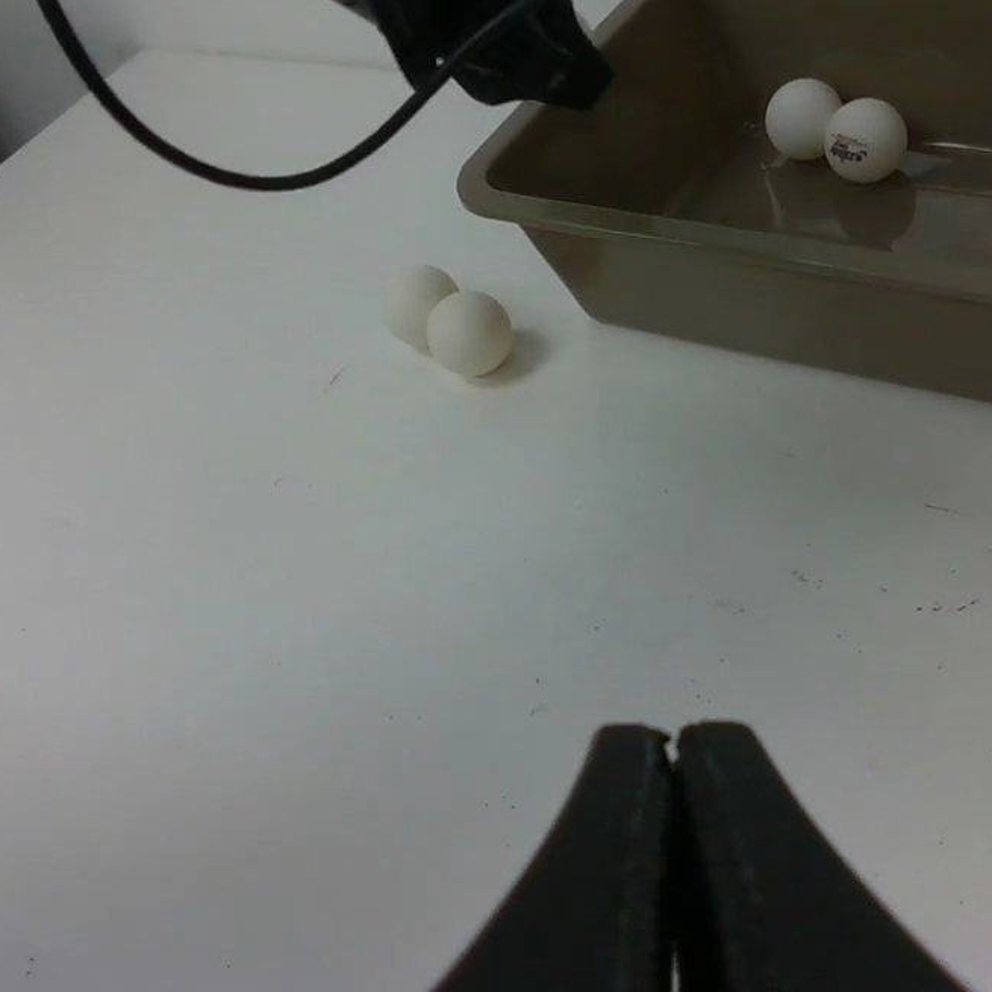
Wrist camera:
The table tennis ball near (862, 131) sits 666 mm from the camera.
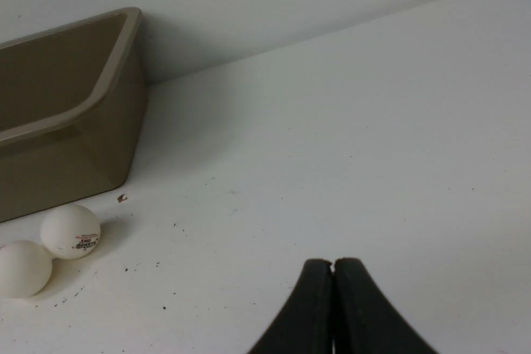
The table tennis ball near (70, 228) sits 347 mm from the camera.
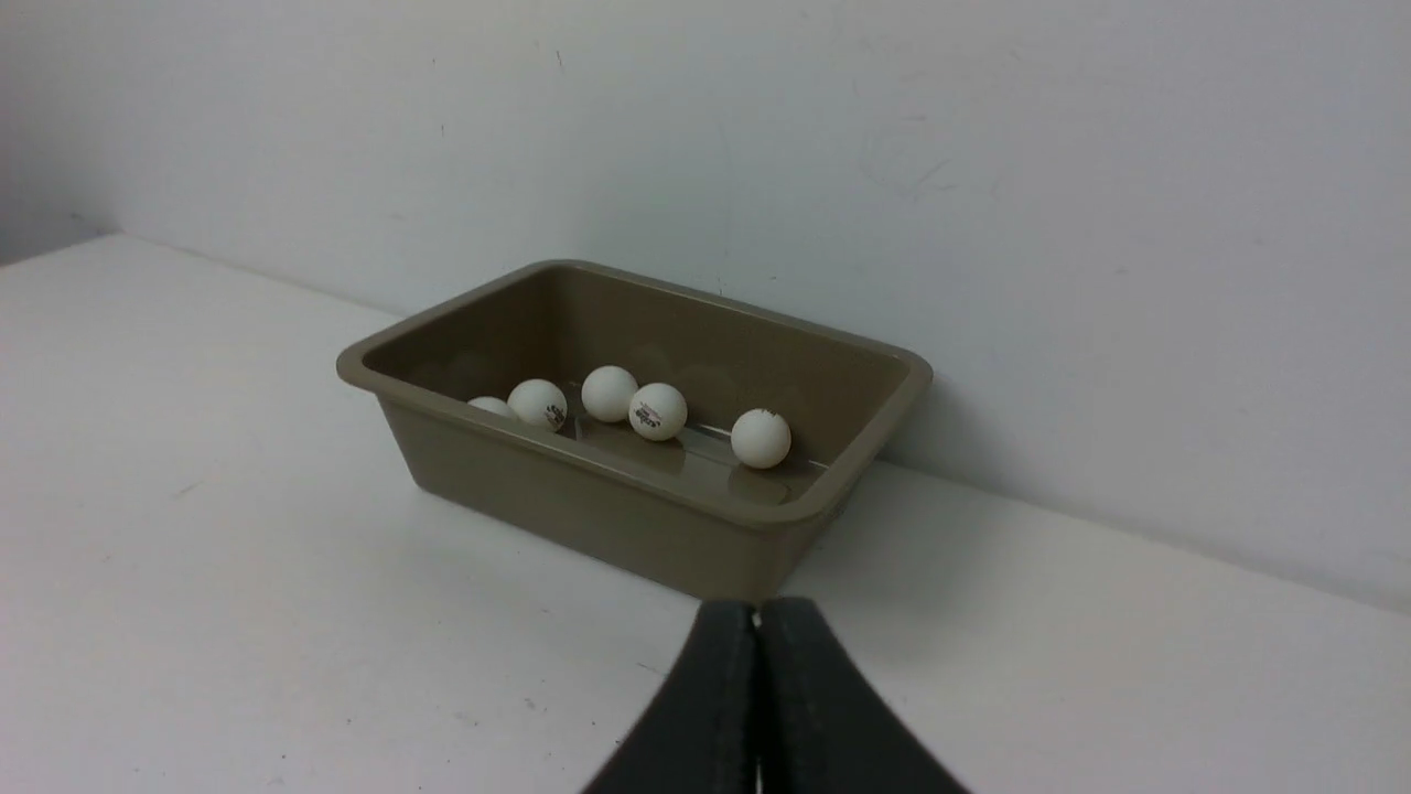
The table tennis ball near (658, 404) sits 677 mm from the camera.
